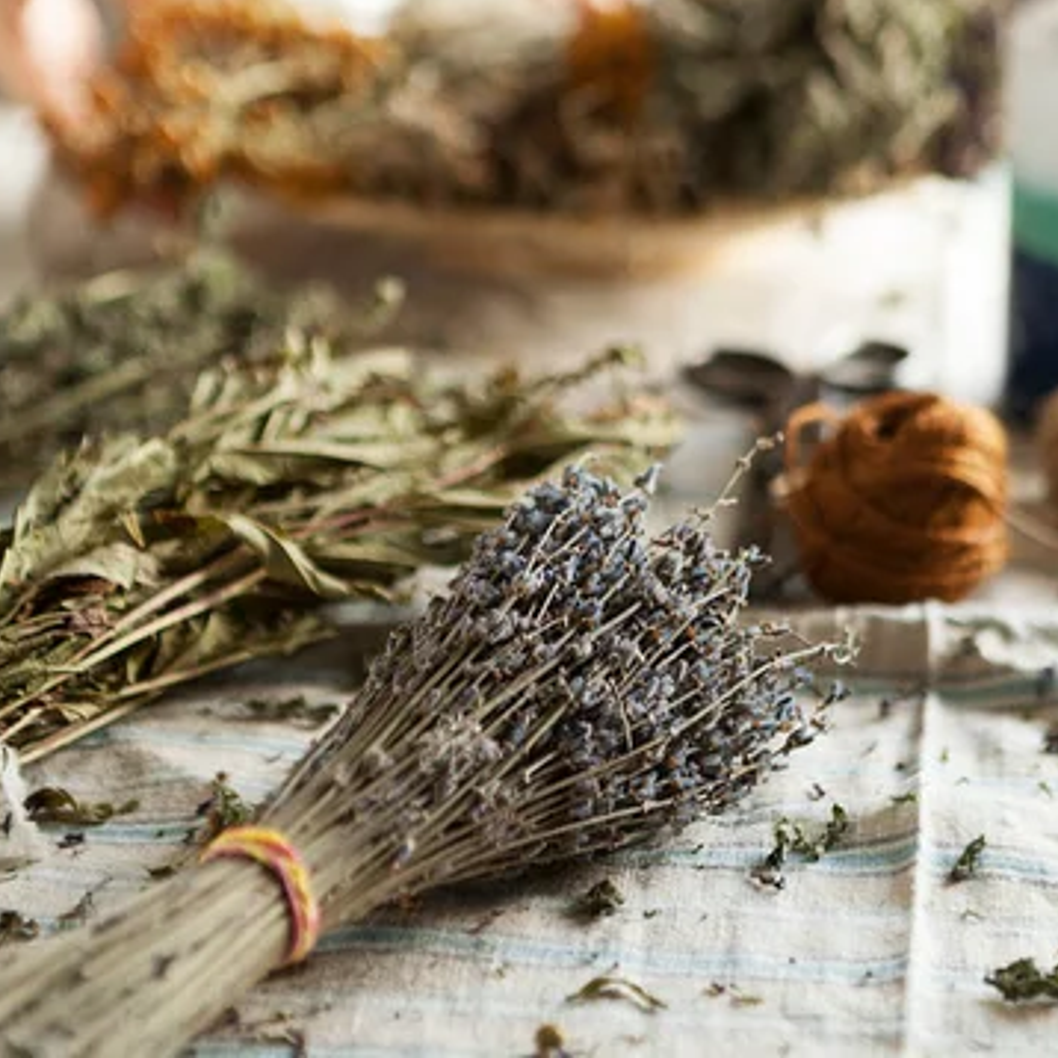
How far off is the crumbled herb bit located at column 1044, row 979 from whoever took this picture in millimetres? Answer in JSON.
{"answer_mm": 747}
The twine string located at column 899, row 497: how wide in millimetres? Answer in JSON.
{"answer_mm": 62}
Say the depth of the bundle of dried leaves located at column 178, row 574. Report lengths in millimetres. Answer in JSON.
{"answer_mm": 861}
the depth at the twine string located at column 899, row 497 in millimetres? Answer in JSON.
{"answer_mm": 902}
